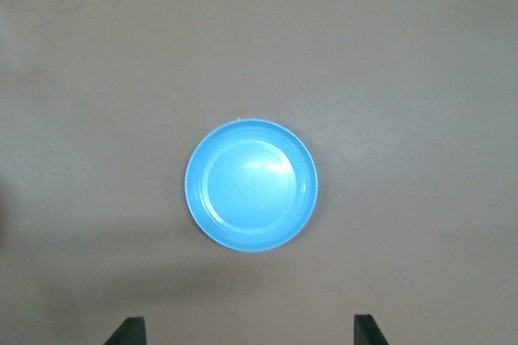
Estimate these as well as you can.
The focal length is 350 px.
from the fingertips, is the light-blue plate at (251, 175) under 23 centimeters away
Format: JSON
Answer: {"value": false}
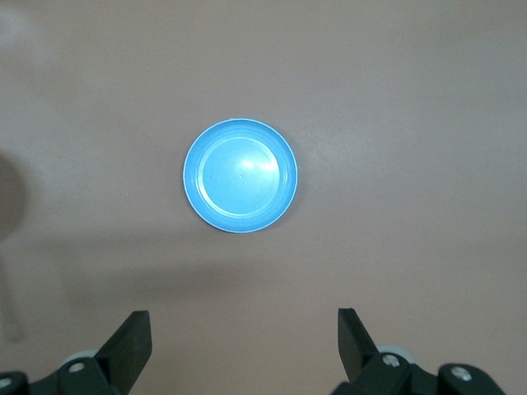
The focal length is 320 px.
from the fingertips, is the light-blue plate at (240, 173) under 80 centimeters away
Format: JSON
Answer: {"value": true}
